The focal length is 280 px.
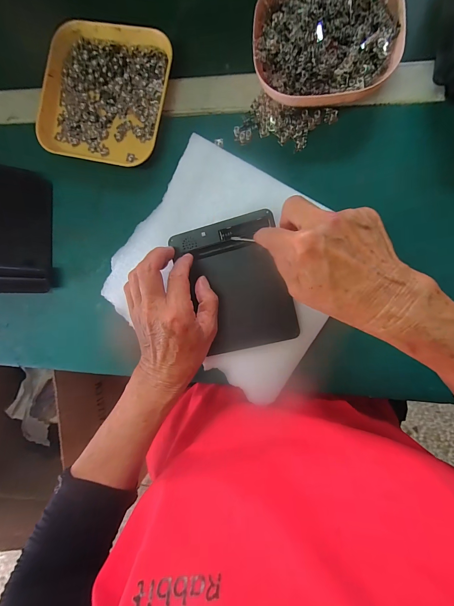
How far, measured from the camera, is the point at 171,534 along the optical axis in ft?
0.64

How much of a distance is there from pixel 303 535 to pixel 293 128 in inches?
13.66

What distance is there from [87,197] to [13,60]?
15.35 inches

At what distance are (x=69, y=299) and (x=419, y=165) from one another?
1.373 ft

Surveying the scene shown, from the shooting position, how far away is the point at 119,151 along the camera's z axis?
322mm

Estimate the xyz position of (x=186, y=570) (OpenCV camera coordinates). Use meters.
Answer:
(-0.025, 0.169, 0.178)

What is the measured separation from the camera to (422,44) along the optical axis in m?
0.28

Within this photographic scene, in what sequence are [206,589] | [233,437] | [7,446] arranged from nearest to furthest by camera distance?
[206,589] < [233,437] < [7,446]

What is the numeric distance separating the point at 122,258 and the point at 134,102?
175mm

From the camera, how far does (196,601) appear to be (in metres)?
0.17

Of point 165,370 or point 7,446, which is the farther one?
point 7,446

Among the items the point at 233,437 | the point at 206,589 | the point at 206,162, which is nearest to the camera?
the point at 206,589

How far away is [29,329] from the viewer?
35.8cm

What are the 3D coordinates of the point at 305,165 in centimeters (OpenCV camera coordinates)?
(8.4, -14.6, 29.9)

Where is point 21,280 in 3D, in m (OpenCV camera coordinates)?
(-0.233, -0.026, 0.319)

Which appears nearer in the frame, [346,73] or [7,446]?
[346,73]

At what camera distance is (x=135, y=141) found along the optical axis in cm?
32.0

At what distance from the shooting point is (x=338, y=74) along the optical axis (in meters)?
0.27

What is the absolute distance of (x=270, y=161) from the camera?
302mm

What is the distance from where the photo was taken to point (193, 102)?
1.023ft

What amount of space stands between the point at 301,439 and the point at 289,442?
0.01 meters

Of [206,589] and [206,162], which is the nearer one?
[206,589]

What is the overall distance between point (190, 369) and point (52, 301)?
20.9 cm
